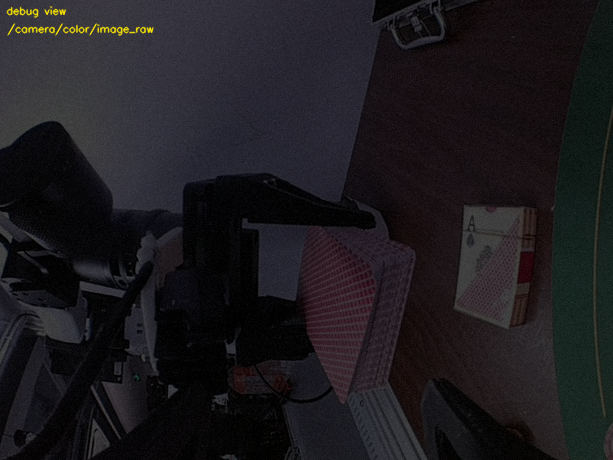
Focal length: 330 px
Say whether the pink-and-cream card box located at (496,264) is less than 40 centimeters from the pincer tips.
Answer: yes
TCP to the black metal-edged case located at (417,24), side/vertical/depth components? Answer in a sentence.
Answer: For the jaws to reach the black metal-edged case located at (417,24), they need to travel 12.0 centimeters right, 17.7 centimeters up and 32.0 centimeters forward.
